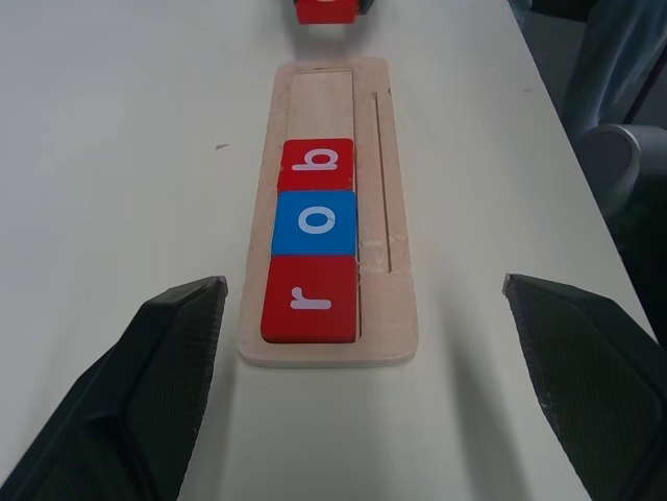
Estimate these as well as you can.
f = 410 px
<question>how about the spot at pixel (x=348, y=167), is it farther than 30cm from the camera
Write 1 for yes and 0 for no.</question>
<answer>0</answer>
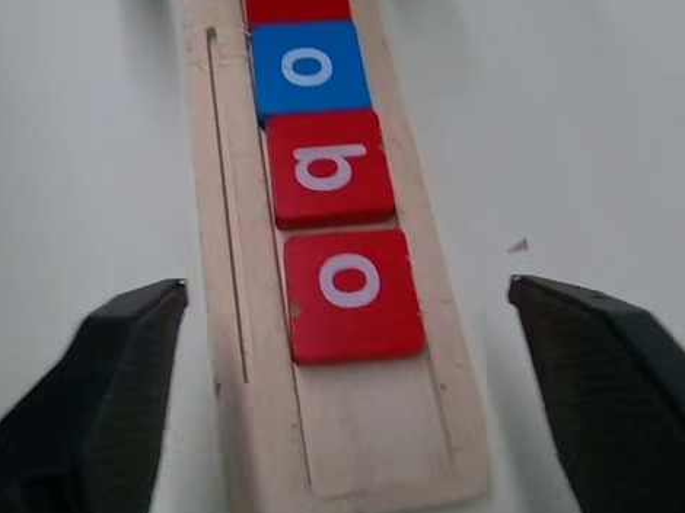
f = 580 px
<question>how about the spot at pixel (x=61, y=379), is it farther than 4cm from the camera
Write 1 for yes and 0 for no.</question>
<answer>1</answer>
